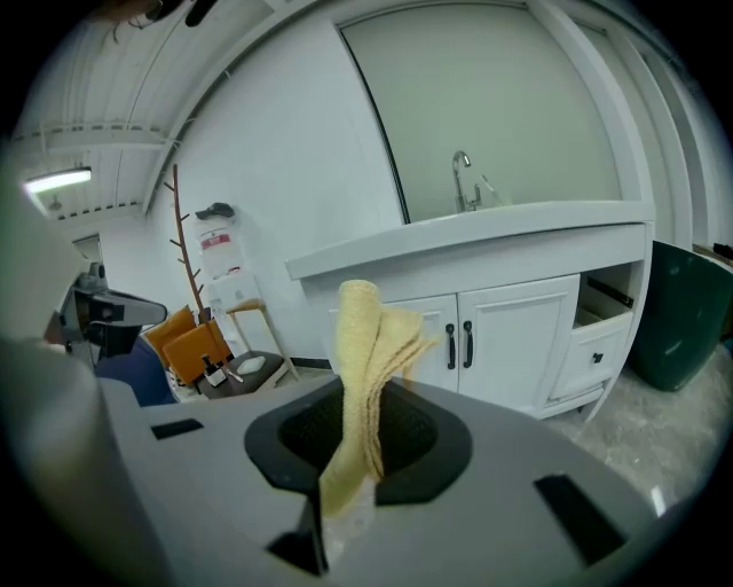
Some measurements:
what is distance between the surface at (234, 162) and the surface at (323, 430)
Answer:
approximately 163.2 centimeters
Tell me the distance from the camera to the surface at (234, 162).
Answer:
approximately 90.8 centimeters
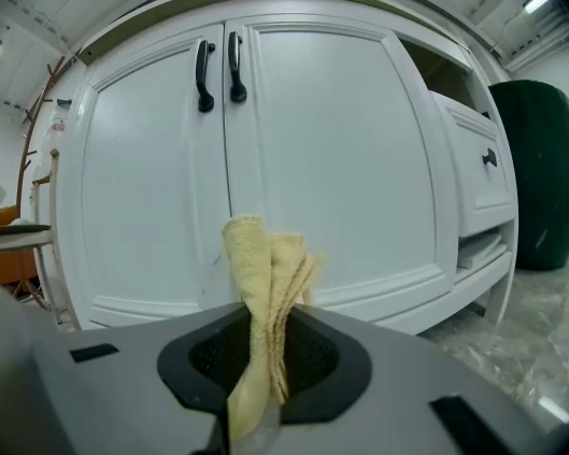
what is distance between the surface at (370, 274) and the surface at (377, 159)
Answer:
approximately 13.1 centimeters
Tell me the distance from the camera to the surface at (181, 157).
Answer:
approximately 15.1 centimeters
